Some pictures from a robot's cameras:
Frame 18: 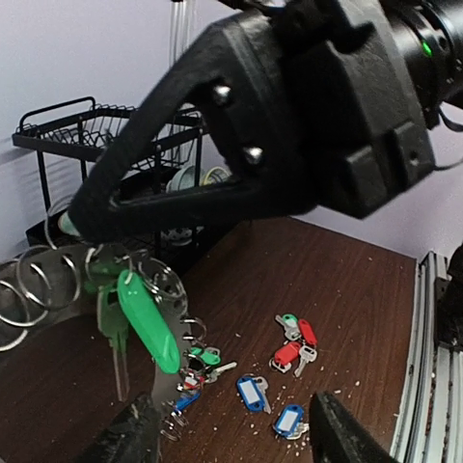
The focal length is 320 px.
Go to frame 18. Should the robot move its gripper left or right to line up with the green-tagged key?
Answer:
left
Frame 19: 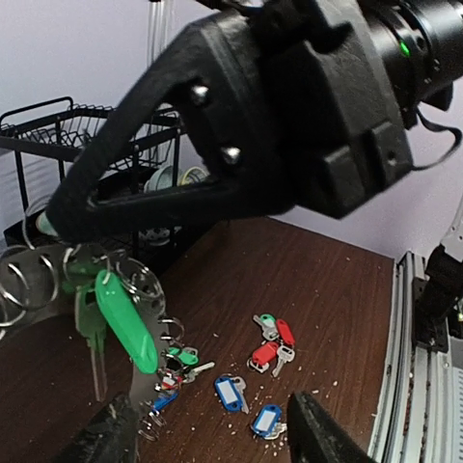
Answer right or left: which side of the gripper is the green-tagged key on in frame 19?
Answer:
left
